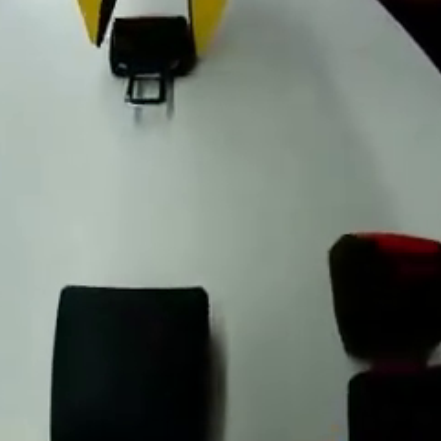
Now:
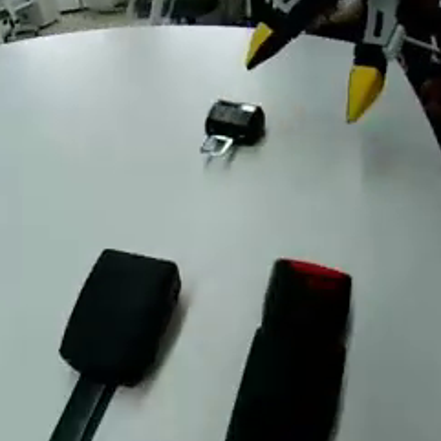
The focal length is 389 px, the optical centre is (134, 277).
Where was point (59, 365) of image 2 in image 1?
out of view
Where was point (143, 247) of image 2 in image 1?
[115, 256]
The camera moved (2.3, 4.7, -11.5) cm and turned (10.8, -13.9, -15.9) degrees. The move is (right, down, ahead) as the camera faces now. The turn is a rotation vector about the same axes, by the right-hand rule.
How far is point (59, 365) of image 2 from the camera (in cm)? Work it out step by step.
Match in image 1: out of view, so can't triangulate
Estimated depth: about 22.9 cm
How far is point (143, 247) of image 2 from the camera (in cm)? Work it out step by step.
Match in image 1: (115, 256)
Lens distortion: small
Corrected for the turn = (115, 256) rotated by (-10.8, 13.9, 15.9) degrees = (206, 338)
Shift in y = 338 - 247 = 91 px
Pixels from centre = 338 - 277 = 61 px
Depth = (focal length * move down - pixels from centre * move ahead) / shift = (389 * 4.7 - 61 * (-11.5)) / 91 = (1828.3 - (-701.5)) / 91 = 2529.8 / 91 = 27.8 cm
